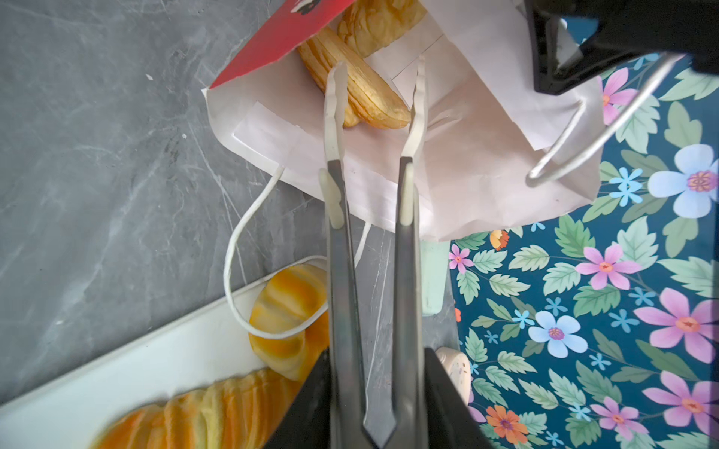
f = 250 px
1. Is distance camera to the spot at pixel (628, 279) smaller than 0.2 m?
No.
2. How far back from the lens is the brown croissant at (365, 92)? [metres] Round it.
0.21 m.
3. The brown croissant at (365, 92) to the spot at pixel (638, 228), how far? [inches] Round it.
17 in.
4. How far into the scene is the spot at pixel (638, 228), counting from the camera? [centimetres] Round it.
37 cm.
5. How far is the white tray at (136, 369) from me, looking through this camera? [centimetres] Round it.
16 cm.
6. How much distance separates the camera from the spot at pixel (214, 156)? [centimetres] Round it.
21 cm.
